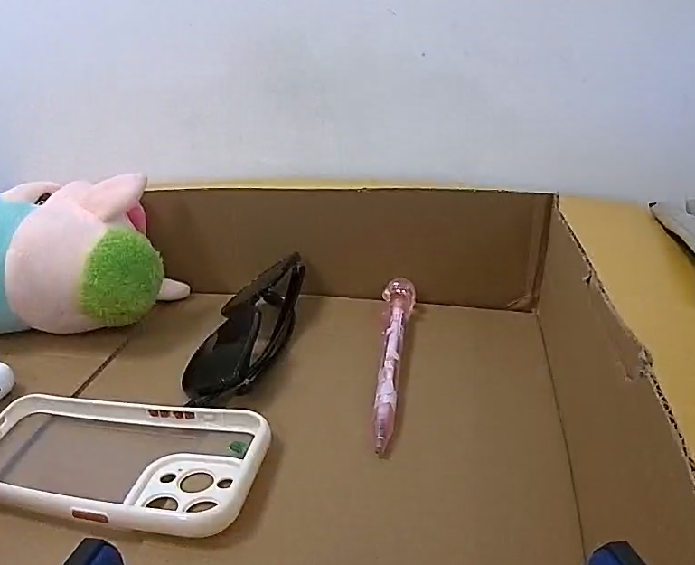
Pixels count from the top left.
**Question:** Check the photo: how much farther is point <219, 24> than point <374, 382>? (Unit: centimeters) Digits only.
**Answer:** 46.1

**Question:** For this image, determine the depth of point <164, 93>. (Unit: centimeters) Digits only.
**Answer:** 80.1

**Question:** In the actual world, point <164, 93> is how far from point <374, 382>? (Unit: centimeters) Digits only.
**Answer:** 69.3

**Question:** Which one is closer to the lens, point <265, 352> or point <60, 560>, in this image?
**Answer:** point <60, 560>

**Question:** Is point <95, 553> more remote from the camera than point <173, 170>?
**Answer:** no

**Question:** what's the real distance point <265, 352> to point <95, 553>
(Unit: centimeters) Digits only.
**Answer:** 20.5

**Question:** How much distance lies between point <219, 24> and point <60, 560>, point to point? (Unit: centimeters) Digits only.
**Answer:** 75.3

